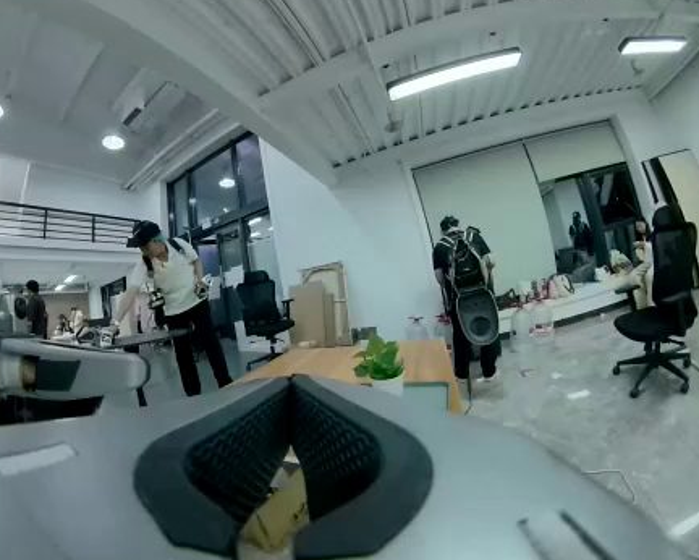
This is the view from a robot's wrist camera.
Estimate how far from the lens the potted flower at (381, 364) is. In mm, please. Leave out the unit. 753
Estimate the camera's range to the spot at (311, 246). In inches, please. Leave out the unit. 151.7
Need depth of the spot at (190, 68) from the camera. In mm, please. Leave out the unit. 1040
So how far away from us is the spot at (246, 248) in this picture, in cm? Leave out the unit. 458.9
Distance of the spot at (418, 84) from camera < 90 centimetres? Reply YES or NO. NO
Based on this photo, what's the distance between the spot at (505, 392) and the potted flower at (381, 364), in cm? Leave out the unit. 191.7
